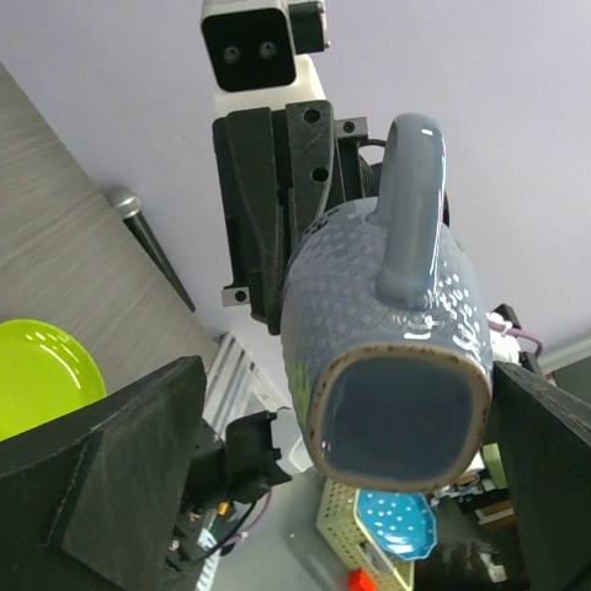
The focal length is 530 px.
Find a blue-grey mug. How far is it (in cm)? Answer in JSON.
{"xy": [384, 320], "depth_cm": 12.3}
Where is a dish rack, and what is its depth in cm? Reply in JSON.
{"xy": [347, 536], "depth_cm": 91.2}
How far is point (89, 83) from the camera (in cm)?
73.0
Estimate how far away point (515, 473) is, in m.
0.121
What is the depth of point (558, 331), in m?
0.902
